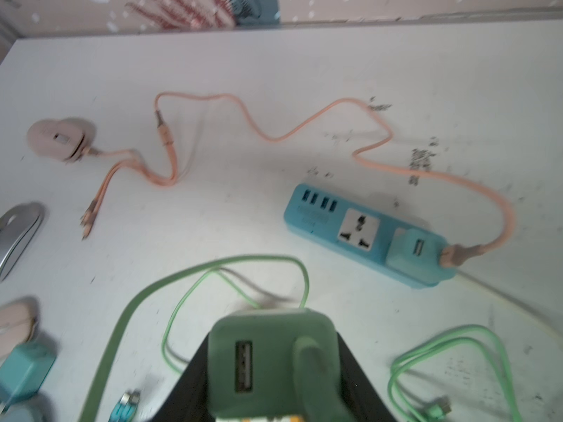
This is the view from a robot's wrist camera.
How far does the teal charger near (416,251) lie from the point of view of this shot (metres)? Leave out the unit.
0.189
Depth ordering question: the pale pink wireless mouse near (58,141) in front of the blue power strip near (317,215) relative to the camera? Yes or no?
No
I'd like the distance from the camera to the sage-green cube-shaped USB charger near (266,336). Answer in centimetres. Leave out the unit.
7.2
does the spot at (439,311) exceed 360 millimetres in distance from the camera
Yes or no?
No
